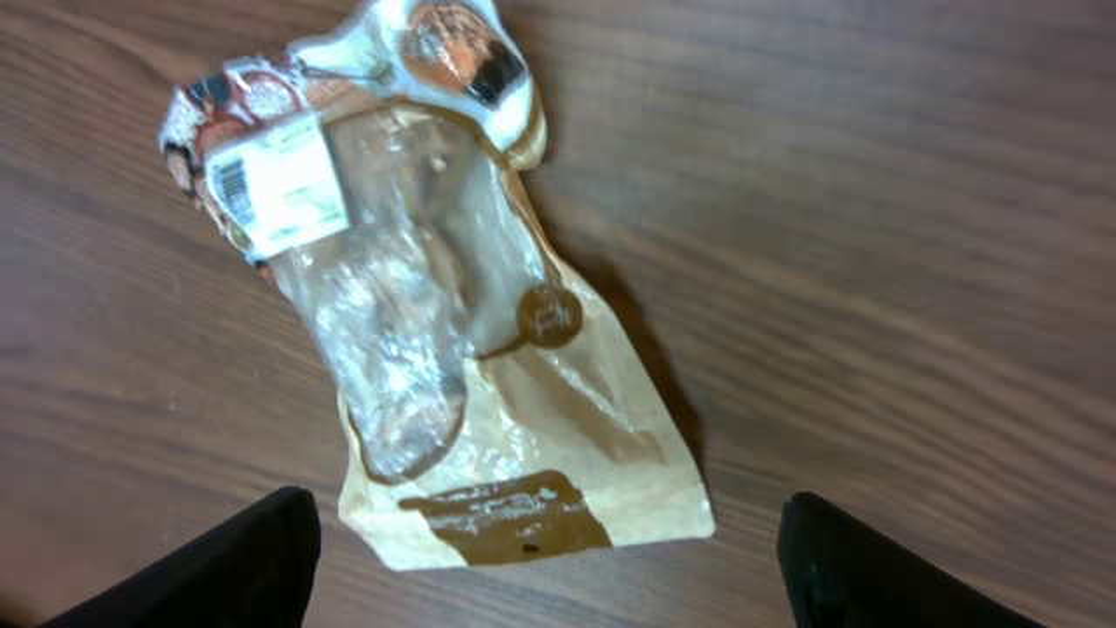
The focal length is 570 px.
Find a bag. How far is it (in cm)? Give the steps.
Position in the image: (351, 145)
Opposite edges: (315, 39), (535, 557)
Size in the image = sqrt((535 - 315)^2 + (557 - 39)^2) = 563 px
True size: about 20.1 cm
Depth = focal length * true size / size in the image = 570 * 20.1 / 563 = 20.3 cm
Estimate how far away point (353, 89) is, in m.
0.19
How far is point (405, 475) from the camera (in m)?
0.21
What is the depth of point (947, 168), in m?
0.17
